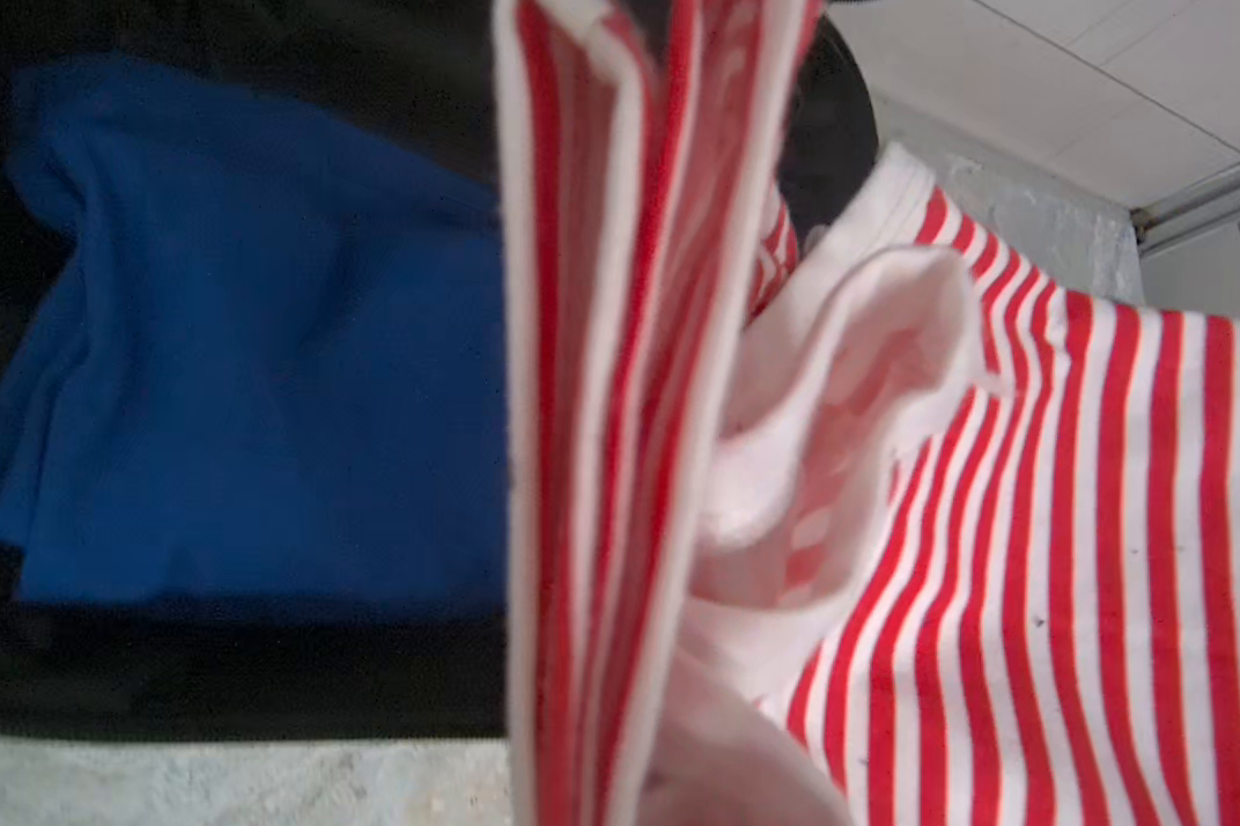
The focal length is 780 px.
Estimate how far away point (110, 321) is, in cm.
22.7
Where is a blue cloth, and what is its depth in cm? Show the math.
Location: (242, 456)
Endpoints: (230, 619), (278, 97)
Span in pixels = sqrt((278 - 230)**2 + (619 - 97)**2) = 524 px
True span ~ 18.0 cm
Distance from the camera = focal length * true span / span in pixels = 780 * 18.0 / 524 = 26.8 cm
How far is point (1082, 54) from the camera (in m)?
0.549
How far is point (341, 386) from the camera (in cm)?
27.6
